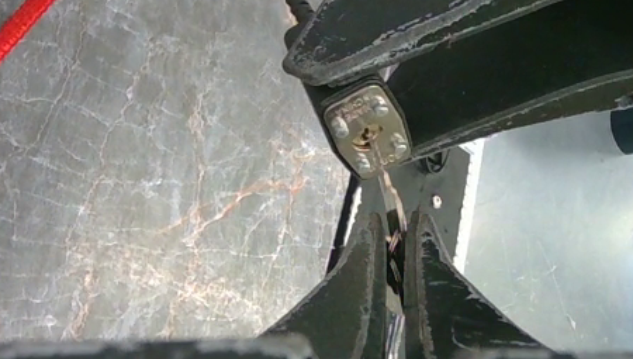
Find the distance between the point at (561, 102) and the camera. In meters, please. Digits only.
0.153

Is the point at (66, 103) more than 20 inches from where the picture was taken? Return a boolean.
False

